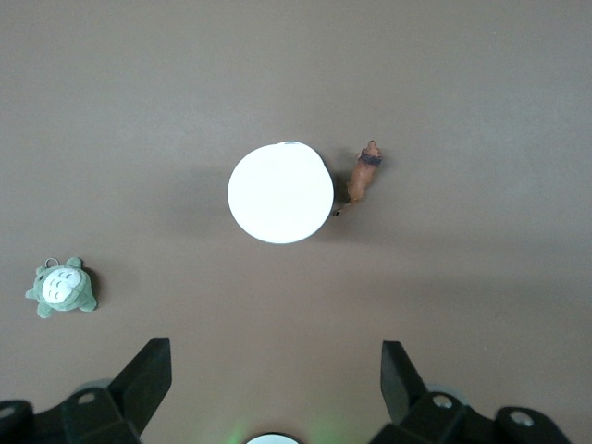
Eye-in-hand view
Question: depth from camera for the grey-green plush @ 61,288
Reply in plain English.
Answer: I'd say 592 millimeters.

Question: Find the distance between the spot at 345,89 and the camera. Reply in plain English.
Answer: It's about 588 millimeters away.

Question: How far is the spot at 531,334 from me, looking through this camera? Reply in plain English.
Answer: Approximately 629 millimeters.

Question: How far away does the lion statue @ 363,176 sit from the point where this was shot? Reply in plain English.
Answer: About 548 millimeters.

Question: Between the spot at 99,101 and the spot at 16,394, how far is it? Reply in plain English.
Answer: Estimated: 582 millimeters.

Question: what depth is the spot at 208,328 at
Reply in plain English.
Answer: 654 millimeters from the camera.

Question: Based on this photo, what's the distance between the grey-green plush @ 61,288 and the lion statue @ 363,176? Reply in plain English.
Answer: About 528 millimeters.

